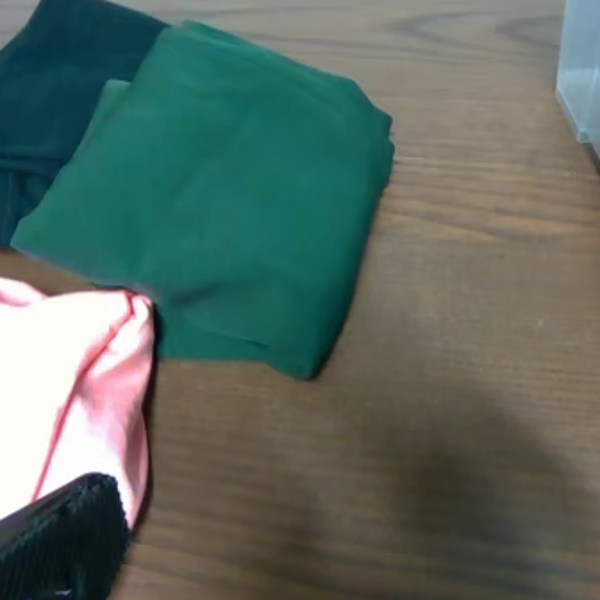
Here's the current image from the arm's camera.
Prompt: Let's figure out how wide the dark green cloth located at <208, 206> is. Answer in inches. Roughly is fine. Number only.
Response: 5

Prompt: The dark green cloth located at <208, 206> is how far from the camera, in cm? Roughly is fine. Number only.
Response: 24

